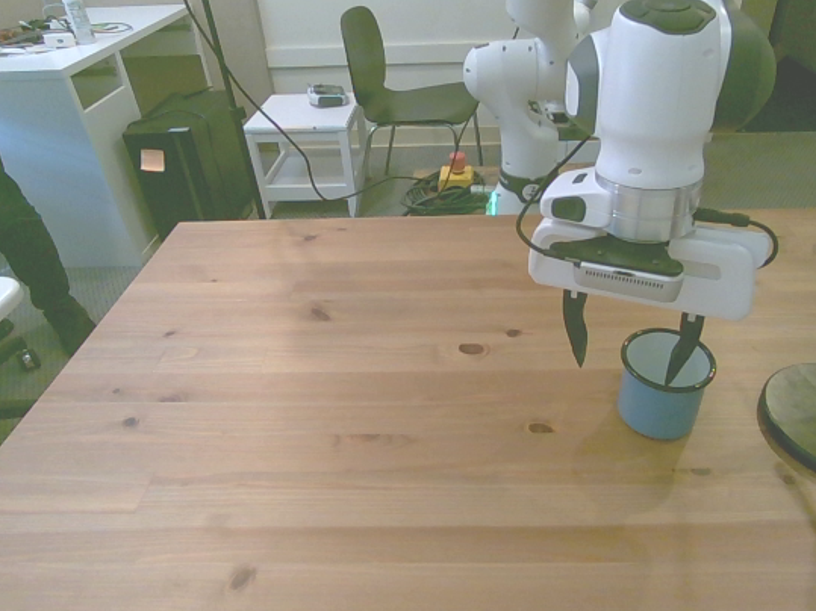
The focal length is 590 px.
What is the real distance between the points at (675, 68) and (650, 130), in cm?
4.6
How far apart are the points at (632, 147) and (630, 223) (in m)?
0.06
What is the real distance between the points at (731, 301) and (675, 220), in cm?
9.2
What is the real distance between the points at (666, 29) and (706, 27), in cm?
2.8
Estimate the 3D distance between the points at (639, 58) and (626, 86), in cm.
2.2
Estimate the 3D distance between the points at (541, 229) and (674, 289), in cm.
12.7
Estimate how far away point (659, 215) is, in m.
0.47
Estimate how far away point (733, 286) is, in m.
0.49
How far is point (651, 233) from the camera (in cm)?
48.0
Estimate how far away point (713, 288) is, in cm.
50.3
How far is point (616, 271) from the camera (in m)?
0.54
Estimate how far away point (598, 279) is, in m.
0.55
